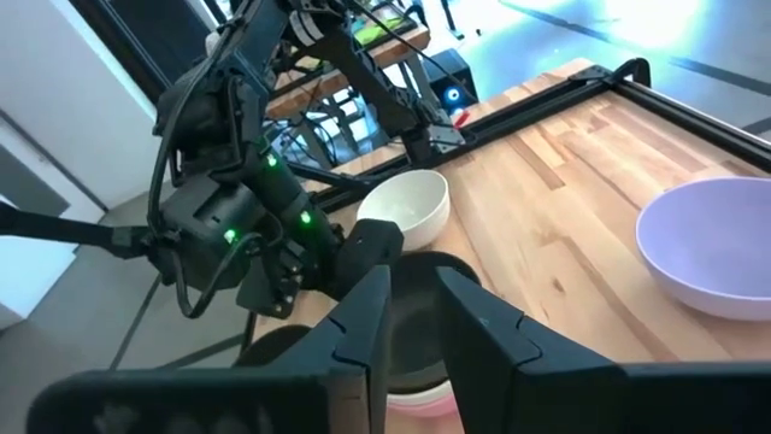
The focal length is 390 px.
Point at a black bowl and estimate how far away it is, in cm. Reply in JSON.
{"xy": [418, 373], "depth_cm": 33.6}
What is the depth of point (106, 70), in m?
3.593
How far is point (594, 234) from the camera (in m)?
0.499
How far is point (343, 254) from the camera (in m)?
0.360
